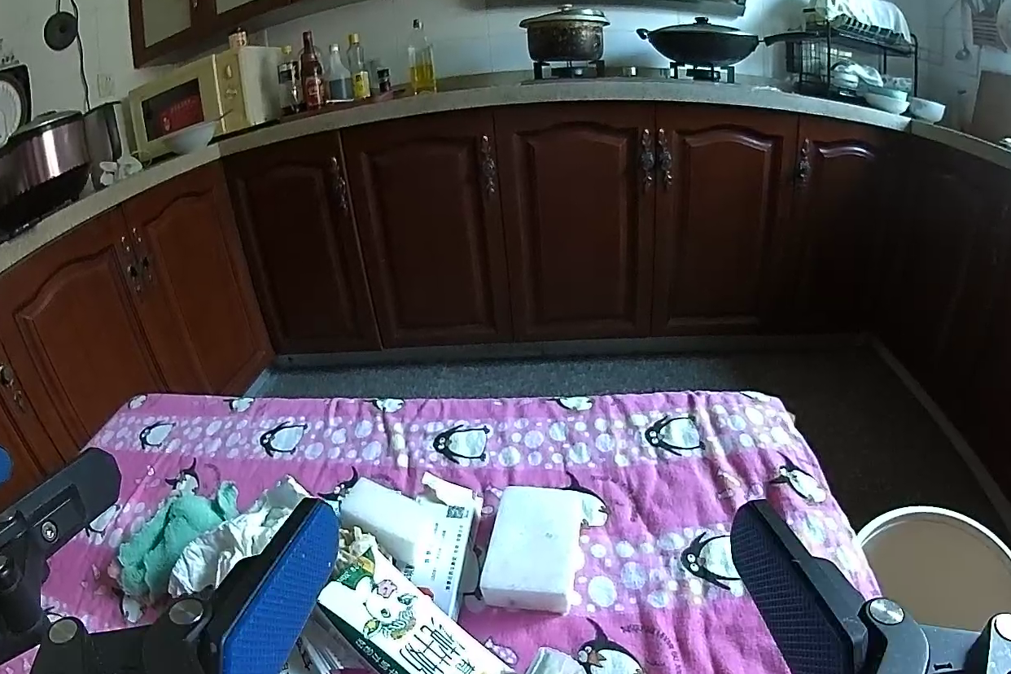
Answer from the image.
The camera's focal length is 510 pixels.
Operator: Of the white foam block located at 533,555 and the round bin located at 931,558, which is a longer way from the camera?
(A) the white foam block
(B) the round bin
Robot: (B) the round bin
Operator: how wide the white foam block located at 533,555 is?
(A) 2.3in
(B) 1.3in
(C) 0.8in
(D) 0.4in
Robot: (A) 2.3in
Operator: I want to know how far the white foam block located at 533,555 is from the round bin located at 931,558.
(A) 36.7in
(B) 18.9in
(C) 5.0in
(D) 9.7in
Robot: (B) 18.9in
